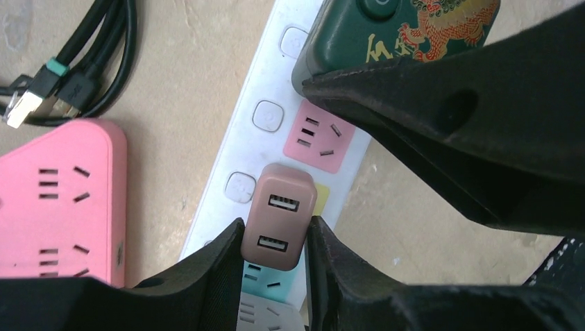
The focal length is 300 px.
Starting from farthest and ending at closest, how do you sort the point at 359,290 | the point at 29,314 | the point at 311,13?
the point at 311,13
the point at 359,290
the point at 29,314

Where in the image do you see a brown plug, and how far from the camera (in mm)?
(280,207), 123 mm

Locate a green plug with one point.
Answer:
[386, 26]

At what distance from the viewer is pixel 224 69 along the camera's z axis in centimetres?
18.4

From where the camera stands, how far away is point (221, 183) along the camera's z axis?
159 mm

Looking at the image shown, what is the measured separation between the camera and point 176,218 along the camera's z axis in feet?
0.63

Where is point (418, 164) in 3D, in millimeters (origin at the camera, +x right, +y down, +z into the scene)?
(43, 0, 100)

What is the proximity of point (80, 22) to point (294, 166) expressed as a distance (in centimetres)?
14.9

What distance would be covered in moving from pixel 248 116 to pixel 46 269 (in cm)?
13.2

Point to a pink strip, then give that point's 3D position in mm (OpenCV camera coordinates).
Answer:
(60, 187), at (-118, 11, 151)

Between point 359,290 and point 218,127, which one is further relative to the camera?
point 218,127

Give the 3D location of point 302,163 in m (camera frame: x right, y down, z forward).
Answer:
(0.006, -0.001, 0.166)

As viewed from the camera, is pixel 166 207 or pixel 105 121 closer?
pixel 105 121

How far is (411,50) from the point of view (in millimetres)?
97

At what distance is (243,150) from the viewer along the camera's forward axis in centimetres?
15.8

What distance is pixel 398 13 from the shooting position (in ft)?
0.31

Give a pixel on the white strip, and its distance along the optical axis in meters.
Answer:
(236, 151), 0.158 meters

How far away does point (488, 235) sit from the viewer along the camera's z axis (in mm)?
218

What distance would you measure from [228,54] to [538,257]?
27.1 cm

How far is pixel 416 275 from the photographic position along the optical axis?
0.22m

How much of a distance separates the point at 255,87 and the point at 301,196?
0.216 ft
